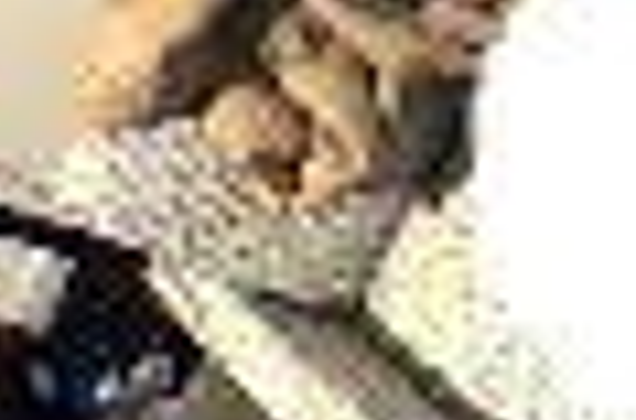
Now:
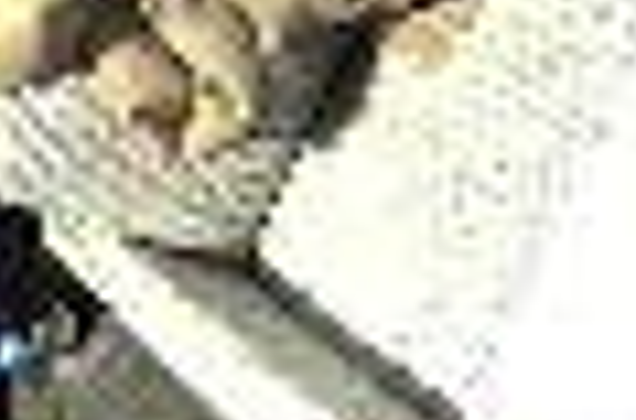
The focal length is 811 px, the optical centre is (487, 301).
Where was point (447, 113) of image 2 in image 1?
[558, 175]
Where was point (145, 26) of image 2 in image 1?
[262, 72]
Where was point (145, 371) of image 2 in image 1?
[243, 418]
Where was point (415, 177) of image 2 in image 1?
[524, 239]
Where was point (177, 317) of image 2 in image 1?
[279, 365]
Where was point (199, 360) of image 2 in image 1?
[300, 410]
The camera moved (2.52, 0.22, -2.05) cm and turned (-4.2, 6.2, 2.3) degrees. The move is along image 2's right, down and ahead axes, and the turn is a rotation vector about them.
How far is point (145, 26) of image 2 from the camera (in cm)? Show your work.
Same point in image 1: (262, 72)
Lens distortion: too large to triangulate
Depth ≈ 77.7 cm
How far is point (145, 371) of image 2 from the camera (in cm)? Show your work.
Same point in image 1: (243, 418)
Lens distortion: too large to triangulate
Depth ≈ 117.5 cm
